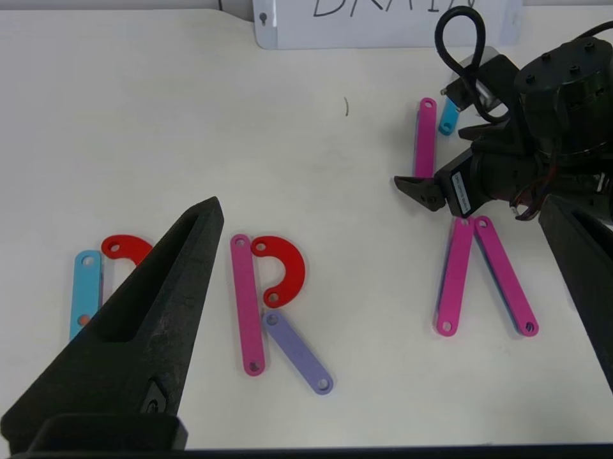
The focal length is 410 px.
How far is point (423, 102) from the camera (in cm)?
48.7
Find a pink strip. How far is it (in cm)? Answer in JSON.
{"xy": [239, 243], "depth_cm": 39.3}
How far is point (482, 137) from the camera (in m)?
0.360
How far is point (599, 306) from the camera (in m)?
0.098
